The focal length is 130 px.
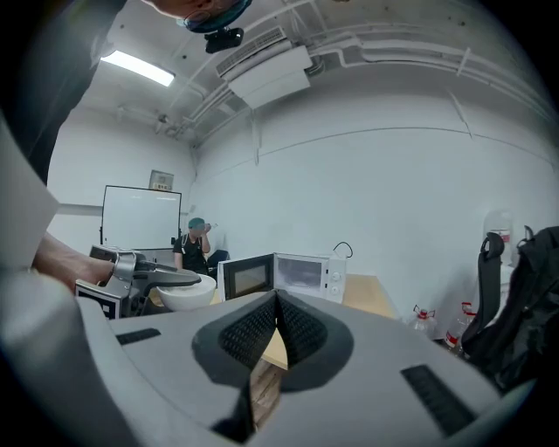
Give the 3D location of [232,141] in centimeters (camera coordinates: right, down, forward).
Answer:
(-74.7, -131.2, 183.2)

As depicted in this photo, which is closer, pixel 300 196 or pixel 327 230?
pixel 327 230

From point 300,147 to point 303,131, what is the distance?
0.689ft

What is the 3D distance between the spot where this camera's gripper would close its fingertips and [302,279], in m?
0.675

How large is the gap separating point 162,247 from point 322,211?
2.098m

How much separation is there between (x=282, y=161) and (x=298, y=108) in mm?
770

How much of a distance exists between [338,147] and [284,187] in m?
0.677

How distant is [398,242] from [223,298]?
1.271 m

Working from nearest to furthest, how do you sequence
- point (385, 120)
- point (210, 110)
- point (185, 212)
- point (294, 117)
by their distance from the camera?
point (385, 120)
point (294, 117)
point (210, 110)
point (185, 212)

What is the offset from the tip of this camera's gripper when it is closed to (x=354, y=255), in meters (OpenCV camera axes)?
(0.647, 0.215, 0.927)

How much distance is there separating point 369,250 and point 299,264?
27.27 inches

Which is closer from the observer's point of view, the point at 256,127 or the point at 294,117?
the point at 294,117

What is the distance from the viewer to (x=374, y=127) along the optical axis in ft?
3.075

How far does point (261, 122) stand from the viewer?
1584mm

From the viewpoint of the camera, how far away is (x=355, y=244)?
1034 millimetres

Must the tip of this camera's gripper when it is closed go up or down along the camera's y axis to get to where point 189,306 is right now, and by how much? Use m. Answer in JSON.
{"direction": "down", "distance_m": 0.069}

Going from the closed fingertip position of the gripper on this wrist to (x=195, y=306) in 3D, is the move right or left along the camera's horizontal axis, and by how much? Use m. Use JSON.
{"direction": "left", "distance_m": 0.119}

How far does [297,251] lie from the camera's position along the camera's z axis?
1283mm

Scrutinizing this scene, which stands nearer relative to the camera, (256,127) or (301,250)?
(301,250)

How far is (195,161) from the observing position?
2.305 m

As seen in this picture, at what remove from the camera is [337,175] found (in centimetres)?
112.0

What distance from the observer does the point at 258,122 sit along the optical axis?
1600 mm

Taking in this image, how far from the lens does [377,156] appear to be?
3.094 ft

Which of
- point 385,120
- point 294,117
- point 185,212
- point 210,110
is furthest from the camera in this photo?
point 185,212

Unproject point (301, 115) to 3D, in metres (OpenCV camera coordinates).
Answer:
(0.261, -1.295, 1.299)

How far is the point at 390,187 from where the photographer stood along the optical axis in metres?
0.896

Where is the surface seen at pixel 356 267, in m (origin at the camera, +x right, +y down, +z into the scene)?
(0.665, 0.374, 1.017)
